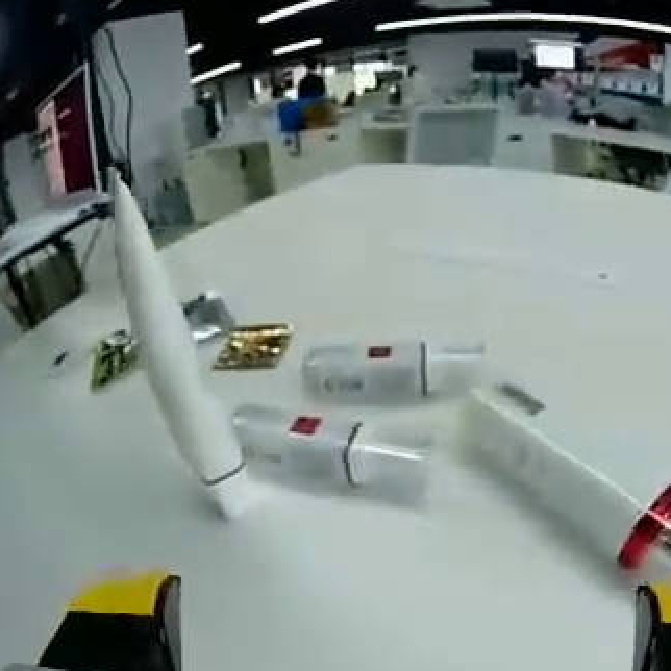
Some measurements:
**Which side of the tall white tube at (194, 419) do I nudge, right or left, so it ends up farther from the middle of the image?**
right

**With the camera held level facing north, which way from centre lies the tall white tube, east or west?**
west

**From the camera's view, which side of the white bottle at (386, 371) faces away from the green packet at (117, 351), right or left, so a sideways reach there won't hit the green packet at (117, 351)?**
right

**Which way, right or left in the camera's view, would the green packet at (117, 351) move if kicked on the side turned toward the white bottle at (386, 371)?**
left

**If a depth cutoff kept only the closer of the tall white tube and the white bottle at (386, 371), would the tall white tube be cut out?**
no

